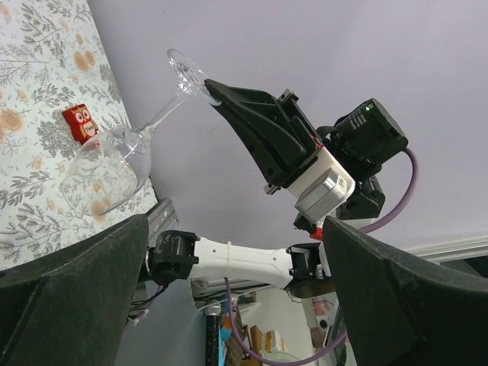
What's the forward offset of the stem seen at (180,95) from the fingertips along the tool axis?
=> About 17.0 cm.
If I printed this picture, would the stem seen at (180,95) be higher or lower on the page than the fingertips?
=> Higher.
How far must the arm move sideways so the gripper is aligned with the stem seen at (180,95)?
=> 5.5 cm to the left.
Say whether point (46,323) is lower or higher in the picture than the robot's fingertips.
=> Lower.
